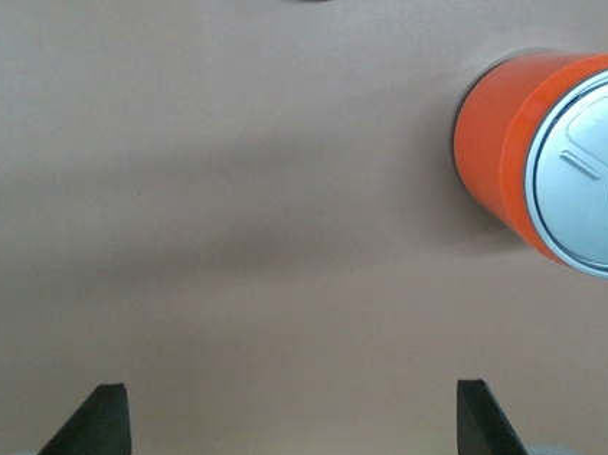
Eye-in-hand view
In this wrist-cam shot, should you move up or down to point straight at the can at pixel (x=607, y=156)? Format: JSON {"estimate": "up"}
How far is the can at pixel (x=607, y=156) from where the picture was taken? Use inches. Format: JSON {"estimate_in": 16.5}
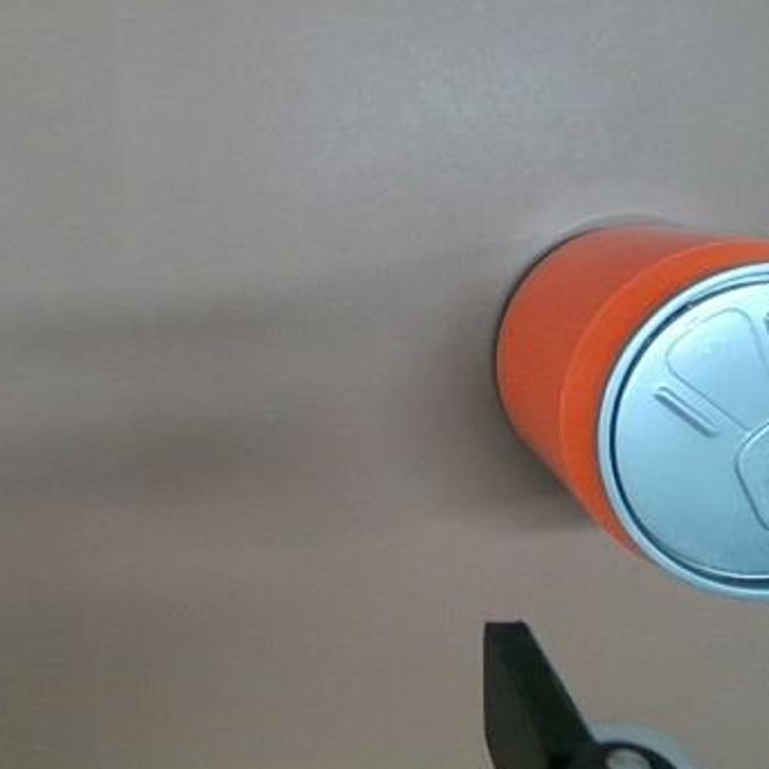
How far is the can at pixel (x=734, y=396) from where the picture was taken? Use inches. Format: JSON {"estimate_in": 16.4}
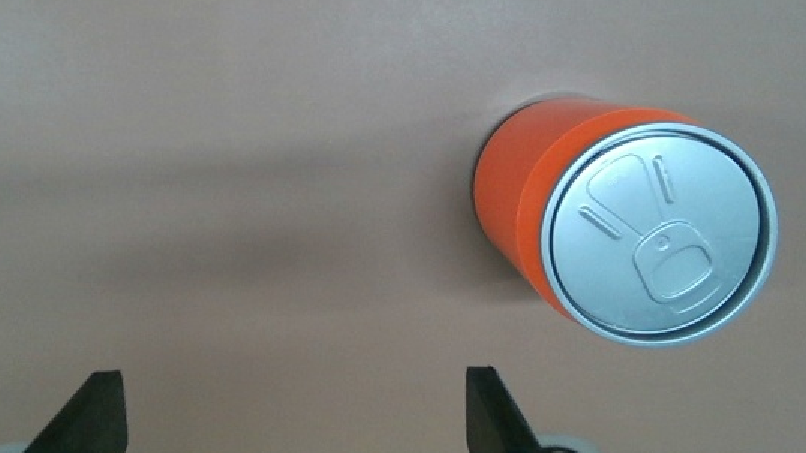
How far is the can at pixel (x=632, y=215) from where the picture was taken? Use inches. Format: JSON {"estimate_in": 16.4}
